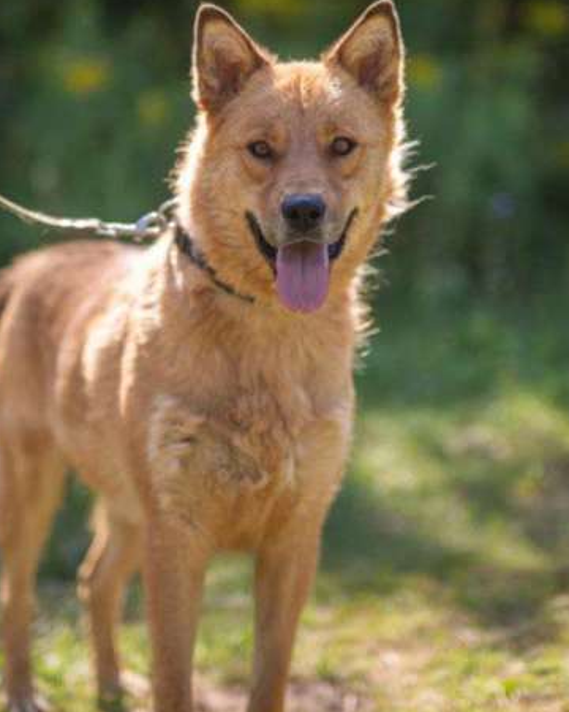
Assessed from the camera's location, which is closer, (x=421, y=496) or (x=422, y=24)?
(x=421, y=496)

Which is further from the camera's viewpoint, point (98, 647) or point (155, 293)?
point (98, 647)

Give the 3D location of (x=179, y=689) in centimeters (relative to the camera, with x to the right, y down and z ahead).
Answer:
(-28, 87, 366)

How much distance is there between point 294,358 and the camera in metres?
3.71

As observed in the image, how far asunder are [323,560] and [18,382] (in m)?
1.74

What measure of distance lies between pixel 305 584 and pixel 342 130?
1.26 meters

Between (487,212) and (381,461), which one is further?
(487,212)

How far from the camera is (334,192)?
3.67 metres

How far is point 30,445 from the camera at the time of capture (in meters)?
4.66

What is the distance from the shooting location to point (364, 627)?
521 centimetres

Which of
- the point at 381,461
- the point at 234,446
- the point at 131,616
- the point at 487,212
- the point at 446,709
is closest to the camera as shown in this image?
the point at 234,446

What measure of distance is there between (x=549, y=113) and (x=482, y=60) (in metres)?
0.77

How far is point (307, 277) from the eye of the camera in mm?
3620

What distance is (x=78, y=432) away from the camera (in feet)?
14.2

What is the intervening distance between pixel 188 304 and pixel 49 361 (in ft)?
3.28

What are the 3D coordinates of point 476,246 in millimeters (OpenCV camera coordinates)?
(1311, -751, 9486)

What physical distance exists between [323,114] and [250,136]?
0.21 meters

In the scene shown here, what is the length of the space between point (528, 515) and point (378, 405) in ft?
4.88

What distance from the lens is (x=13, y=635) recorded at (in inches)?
178

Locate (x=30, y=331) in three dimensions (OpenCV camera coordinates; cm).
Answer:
(-87, -8, 472)

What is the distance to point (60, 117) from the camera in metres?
10.1

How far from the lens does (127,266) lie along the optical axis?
4.59 meters

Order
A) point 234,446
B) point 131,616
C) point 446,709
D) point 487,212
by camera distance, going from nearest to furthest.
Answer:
point 234,446 → point 446,709 → point 131,616 → point 487,212
